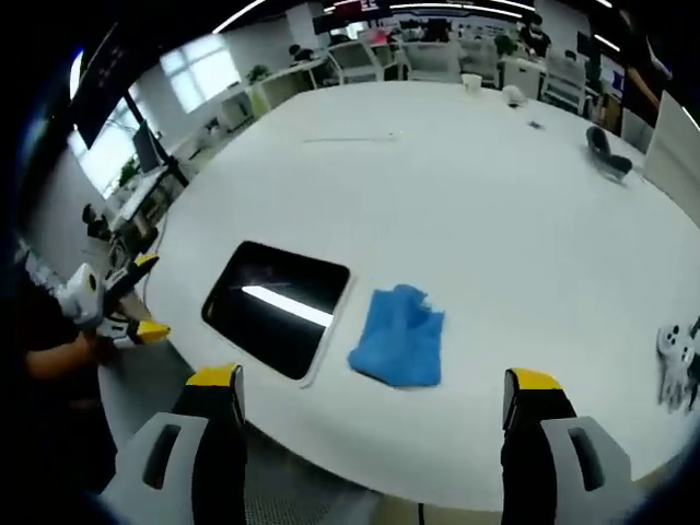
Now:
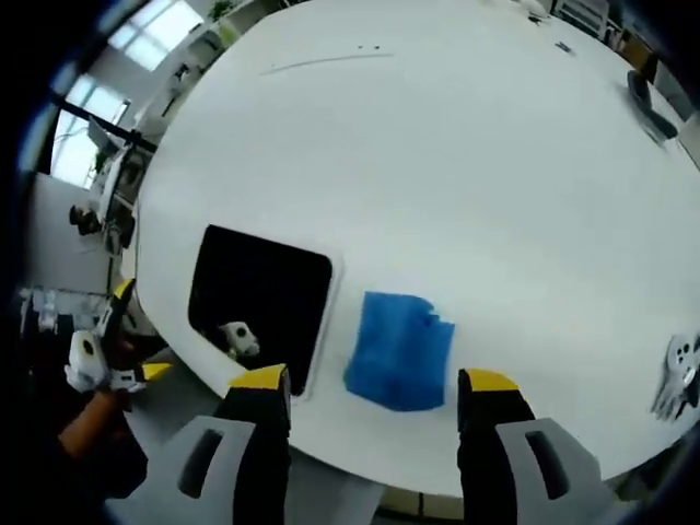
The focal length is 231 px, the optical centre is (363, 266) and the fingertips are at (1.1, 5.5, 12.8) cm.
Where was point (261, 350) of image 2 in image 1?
[270, 336]
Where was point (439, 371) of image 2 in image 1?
[433, 352]
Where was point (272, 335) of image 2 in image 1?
[283, 325]
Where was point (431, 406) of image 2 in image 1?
[427, 384]
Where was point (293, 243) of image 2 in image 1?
[318, 257]
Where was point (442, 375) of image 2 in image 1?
[437, 356]
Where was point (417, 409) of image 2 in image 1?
[414, 386]
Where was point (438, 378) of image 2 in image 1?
[432, 359]
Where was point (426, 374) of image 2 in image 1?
[422, 354]
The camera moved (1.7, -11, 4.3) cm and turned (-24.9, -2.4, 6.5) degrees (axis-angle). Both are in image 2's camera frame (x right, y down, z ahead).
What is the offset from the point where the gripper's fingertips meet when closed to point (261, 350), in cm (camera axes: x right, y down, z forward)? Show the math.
Match in image 1: (270, 336)
Lens distortion: significant, but it mostly cancels in the depth
With the camera's turn undone = (270, 336) rotated by (24.9, 2.4, -6.5) degrees = (287, 242)
Disparity in y = 242 − 350 = -108 px
Pixels from centre = 242 − 266 = -24 px
Depth = (focal length × move down − pixels from centre × move ahead) / disparity = (231 × (-11) − (-24) × 4.3) / (-108) = (-2541 − (-103.2)) / (-108) = -2437.8 / (-108) = 22.6 cm
Right of the camera ≈ -11.3 cm
Down from the camera ≈ 9.3 cm
Offset = (right, down, depth) − fingertips = (-11.3, 9.3, 22.6) − (1.1, 5.5, 12.8) = (-12.4, 3.8, 9.8) cm
Is that point where the fingertips would close? no
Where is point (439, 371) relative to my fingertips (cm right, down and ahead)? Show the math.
Match in image 1: (433, 352)
Lens distortion: significant, but it mostly cancels in the depth
With the camera's turn undone = (433, 352) rotated by (24.9, 2.4, -6.5) degrees = (443, 240)
Disparity in y = 240 − 371 = -131 px
Pixels from centre = 240 − 266 = -26 px
Depth = (focal length × move down − pixels from centre × move ahead) / disparity = (231 × (-11) − (-26) × 4.3) / (-131) = (-2541 − (-111.8)) / (-131) = -2429.2 / (-131) = 18.5 cm
Right of the camera ≈ 6.8 cm
Down from the camera ≈ 9.5 cm
Offset = (right, down, depth) − fingertips = (6.8, 9.5, 18.5) − (1.1, 5.5, 12.8) = (5.7, 4.0, 5.7) cm
Is that point where the fingertips would close? no
